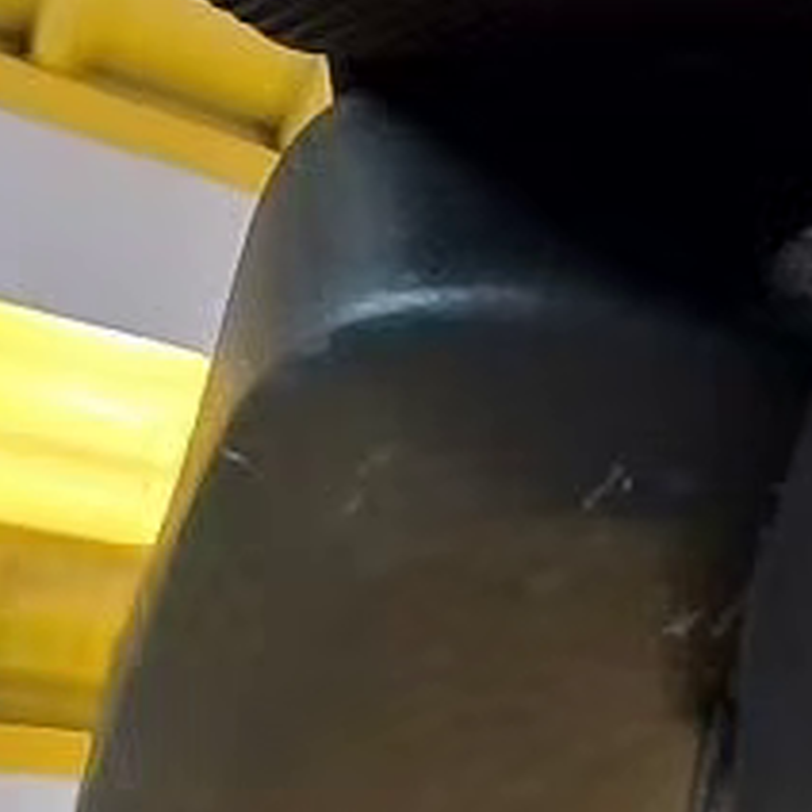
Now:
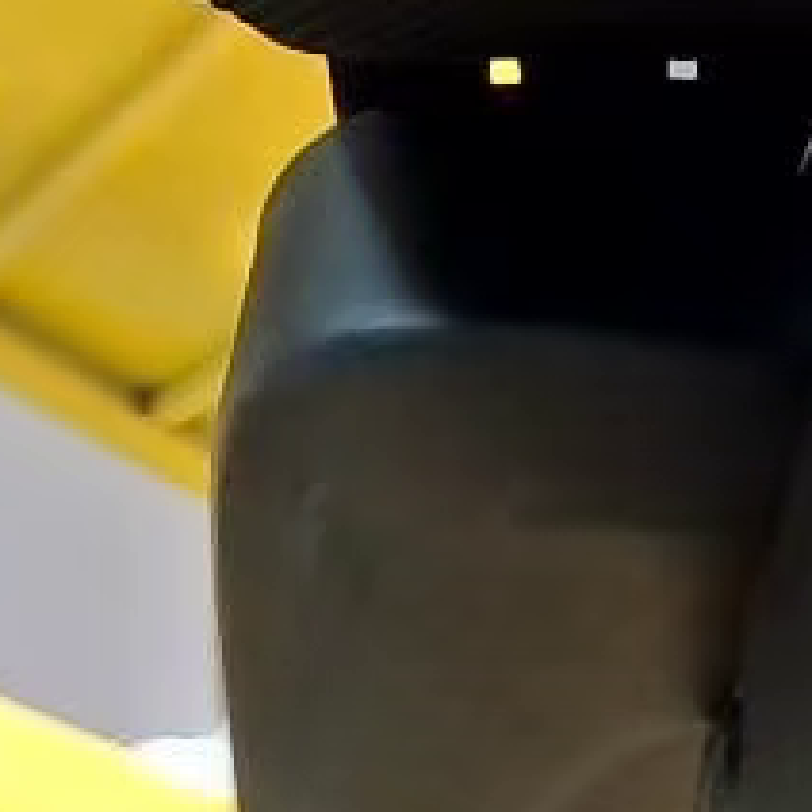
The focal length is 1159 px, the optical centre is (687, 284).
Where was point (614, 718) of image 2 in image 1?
moved
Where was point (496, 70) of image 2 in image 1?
moved
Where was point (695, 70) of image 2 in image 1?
moved
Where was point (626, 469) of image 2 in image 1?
moved
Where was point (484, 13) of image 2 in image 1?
on the gripper
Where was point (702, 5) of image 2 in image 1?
on the gripper
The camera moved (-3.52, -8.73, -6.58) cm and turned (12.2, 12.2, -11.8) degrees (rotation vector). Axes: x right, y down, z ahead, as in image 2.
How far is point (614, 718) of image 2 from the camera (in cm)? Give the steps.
In image 1: it moved, so can't triangulate
Depth by eye ≈ 8.8 cm
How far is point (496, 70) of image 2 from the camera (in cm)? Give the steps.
In image 1: it moved, so can't triangulate
Depth by eye ≈ 8.2 cm
